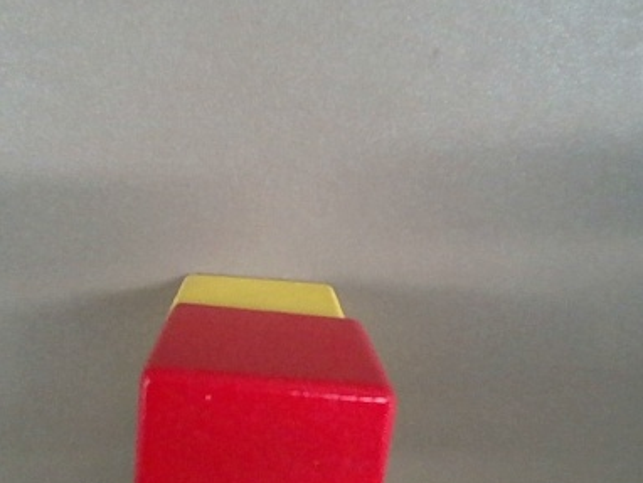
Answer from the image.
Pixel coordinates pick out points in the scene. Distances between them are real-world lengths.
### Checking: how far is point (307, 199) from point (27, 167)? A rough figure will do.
4 inches

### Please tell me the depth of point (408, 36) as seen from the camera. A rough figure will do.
8 inches

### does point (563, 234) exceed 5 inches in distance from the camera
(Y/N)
Y

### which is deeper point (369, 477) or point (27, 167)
Point (27, 167)

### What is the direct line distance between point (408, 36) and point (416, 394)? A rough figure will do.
5 inches

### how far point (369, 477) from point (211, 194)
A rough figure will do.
5 inches

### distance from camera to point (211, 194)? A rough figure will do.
8 inches

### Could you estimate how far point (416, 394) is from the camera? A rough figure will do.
9 inches

